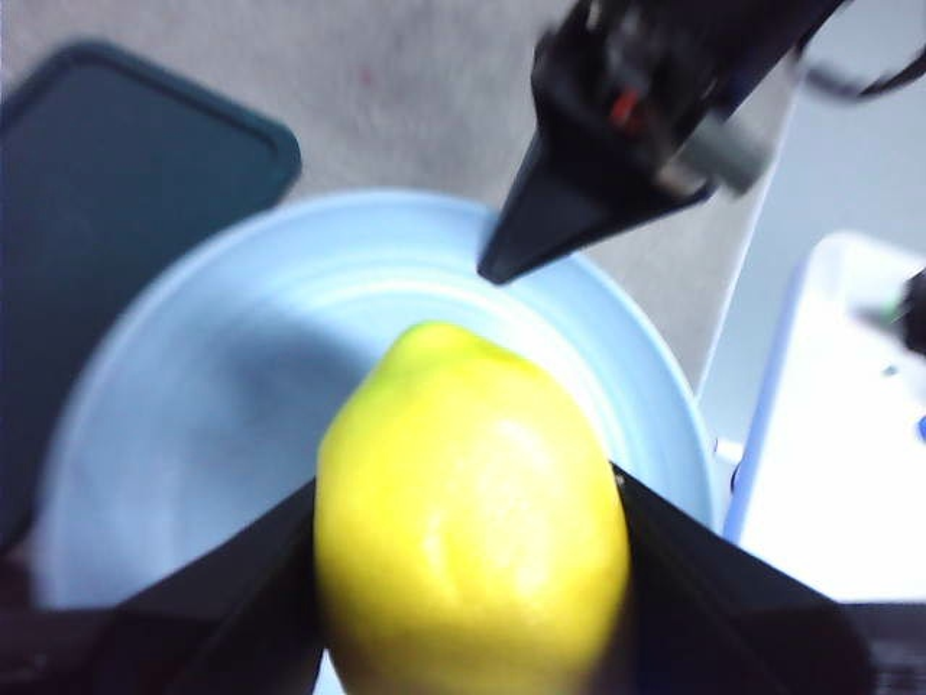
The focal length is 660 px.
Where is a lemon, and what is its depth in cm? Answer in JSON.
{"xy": [473, 553], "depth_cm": 8.7}
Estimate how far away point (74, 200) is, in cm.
35.2
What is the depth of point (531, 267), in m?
0.233
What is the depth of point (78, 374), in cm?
31.5
